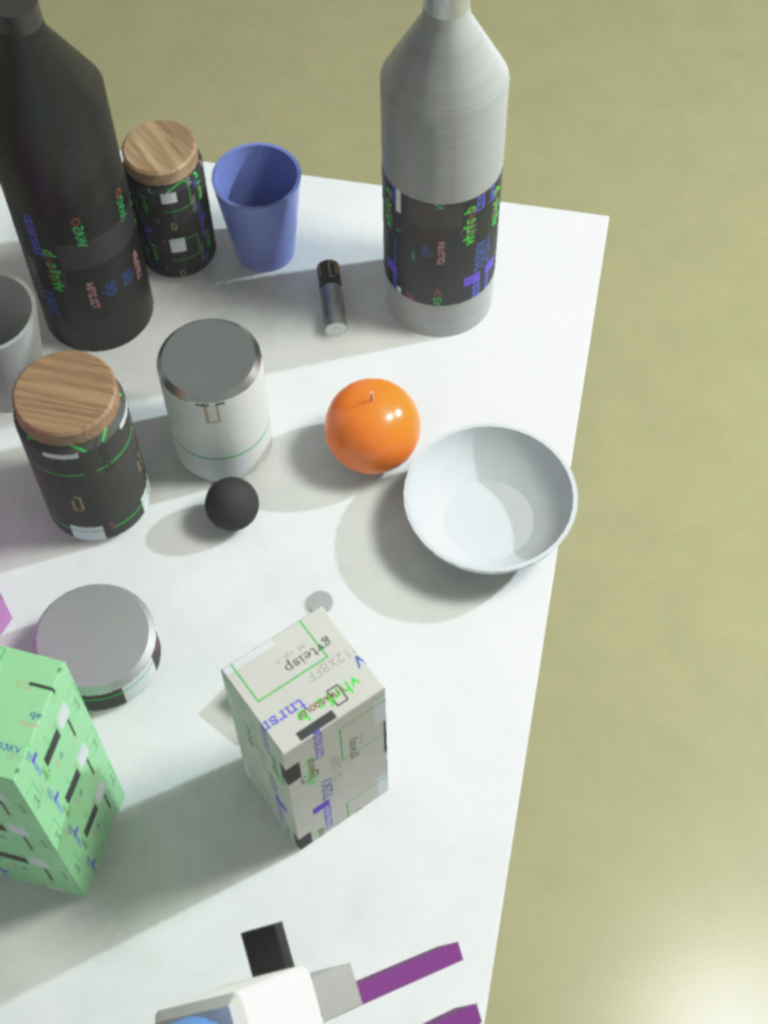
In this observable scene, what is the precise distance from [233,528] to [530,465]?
0.224 meters

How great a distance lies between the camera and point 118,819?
1.019m

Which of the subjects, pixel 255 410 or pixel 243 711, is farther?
pixel 255 410

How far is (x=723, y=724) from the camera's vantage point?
1.693 m

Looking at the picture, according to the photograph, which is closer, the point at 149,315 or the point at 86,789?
the point at 86,789

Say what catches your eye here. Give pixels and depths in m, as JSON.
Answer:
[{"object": "bowl", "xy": [490, 498], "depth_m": 1.137}, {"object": "box", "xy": [310, 726], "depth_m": 0.870}]

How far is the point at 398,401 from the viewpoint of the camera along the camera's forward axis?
111.3cm

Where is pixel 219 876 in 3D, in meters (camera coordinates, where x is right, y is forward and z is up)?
(-0.107, 0.998, -0.237)

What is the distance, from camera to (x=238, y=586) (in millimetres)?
1107

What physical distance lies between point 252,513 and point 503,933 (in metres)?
0.675

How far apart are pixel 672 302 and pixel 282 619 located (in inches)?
41.93

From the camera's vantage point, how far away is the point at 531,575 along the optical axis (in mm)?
1108

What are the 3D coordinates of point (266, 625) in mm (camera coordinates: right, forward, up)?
(-84, 1090, -81)

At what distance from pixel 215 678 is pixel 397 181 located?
0.373m

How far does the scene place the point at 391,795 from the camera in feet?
3.361

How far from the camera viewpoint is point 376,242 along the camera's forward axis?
127.0 centimetres

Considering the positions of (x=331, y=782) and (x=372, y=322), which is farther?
(x=372, y=322)

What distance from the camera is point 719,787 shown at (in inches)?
65.20
